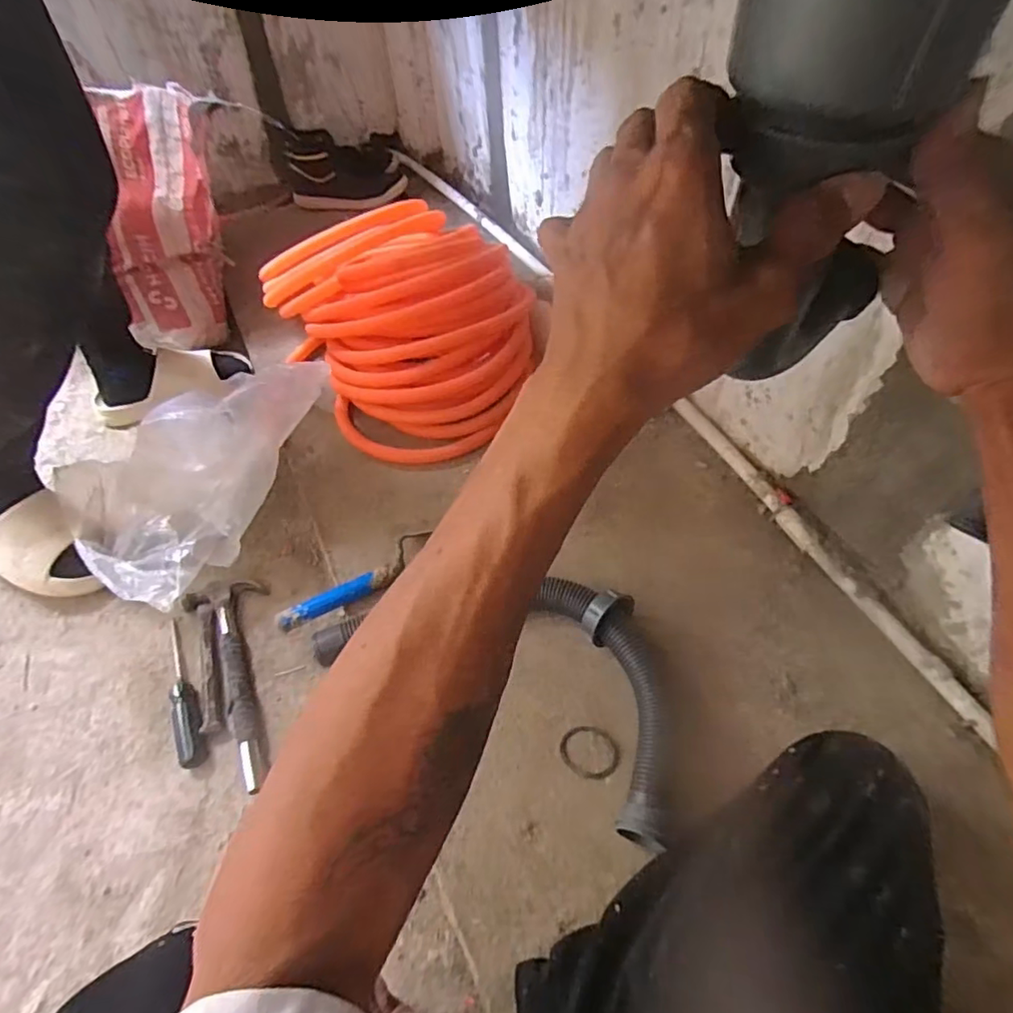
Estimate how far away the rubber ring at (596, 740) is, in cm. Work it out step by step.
Edge pixels: (558, 753), (621, 753)
Physical span across the view ~ 6.8 cm
Span in the image = 621 - 558 = 63 px
Focal length ~ 570 px
Depth = focal length * physical span / span in the image = 570 * 6.8 / 63 = 61.5 cm
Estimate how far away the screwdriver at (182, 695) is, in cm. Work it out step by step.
Edge pixels: (176, 619), (184, 769)
Physical span across the view ~ 18.8 cm
Span in the image = sqrt((184 - 176)**2 + (769 - 619)**2) = 150 px
Depth = focal length * physical span / span in the image = 570 * 18.8 / 150 = 71.4 cm
